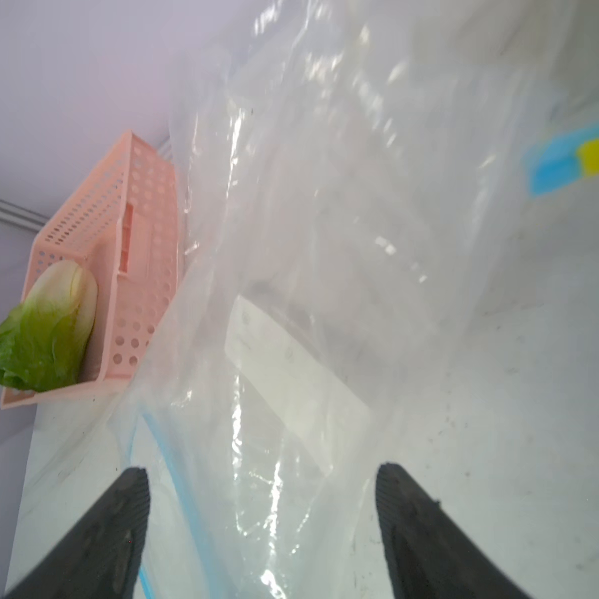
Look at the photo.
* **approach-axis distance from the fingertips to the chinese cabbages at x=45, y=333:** 309 mm
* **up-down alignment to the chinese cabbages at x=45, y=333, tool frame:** 154 mm down
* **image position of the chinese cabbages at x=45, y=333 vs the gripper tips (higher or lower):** higher
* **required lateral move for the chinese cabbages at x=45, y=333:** left
